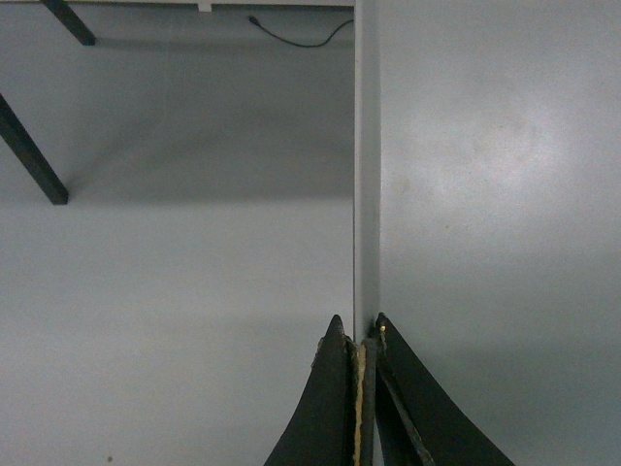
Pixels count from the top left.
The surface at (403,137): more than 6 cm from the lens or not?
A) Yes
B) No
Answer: A
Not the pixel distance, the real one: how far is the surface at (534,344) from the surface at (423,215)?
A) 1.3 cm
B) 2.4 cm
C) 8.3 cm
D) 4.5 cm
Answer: D
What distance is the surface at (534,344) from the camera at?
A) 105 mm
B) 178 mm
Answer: A
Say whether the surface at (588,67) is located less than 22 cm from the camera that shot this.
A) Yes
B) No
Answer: A
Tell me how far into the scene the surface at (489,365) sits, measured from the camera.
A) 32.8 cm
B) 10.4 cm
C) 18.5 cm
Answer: B
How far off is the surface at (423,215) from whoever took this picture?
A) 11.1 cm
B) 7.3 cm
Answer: A
